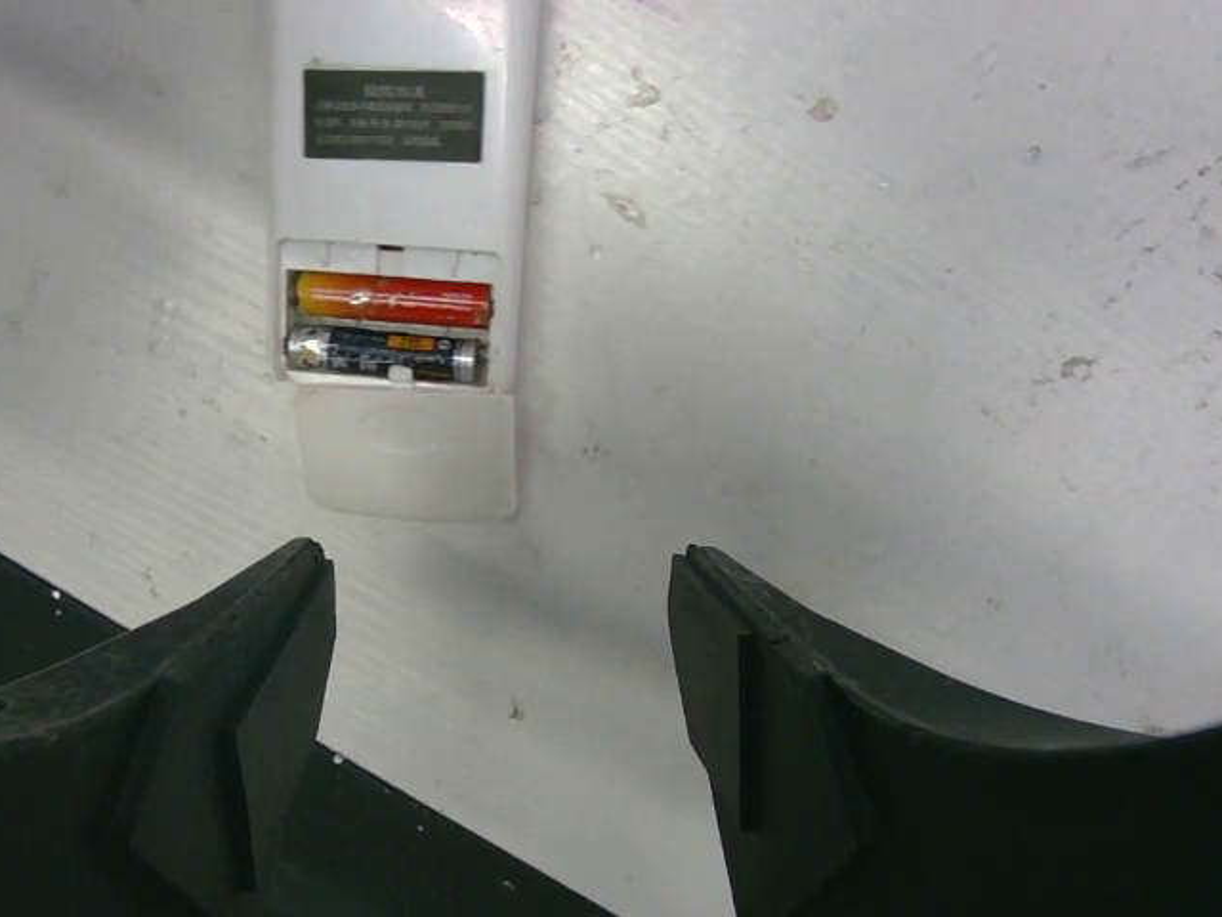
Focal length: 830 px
the dark sticker near [401, 115] max extent (cm):
3.6
the dark sticker near [401, 115] span across (cm):
1.7
the dark battery near [358, 352] ↔ the reddish battery near [407, 300] distance (cm):
1.6
